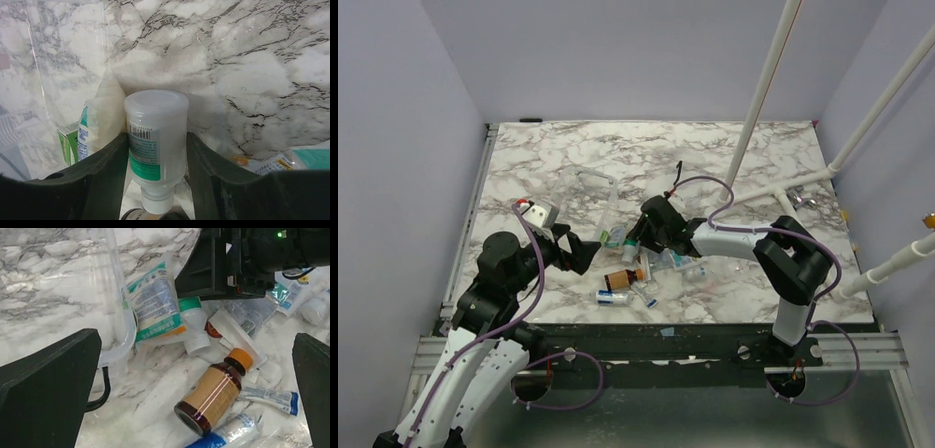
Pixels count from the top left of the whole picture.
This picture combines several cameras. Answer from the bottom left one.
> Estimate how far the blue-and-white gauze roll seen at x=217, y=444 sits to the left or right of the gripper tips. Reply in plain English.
Looks like 17 mm right.
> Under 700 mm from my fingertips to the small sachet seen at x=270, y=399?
Yes.
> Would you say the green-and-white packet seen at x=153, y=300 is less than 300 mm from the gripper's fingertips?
Yes.
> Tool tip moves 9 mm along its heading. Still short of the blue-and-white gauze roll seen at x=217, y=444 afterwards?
Yes.
